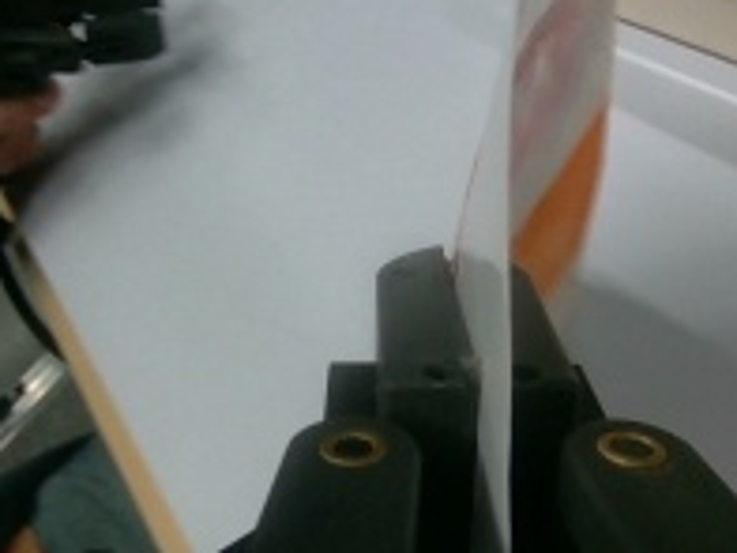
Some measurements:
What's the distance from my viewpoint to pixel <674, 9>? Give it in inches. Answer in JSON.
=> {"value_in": 10.3}
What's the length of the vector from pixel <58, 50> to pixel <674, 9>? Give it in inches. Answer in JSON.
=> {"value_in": 11.1}
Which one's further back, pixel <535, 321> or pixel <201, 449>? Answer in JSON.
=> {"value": "pixel <201, 449>"}
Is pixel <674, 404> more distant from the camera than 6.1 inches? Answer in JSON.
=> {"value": true}
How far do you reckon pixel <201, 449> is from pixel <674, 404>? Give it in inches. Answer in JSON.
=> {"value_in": 6.9}
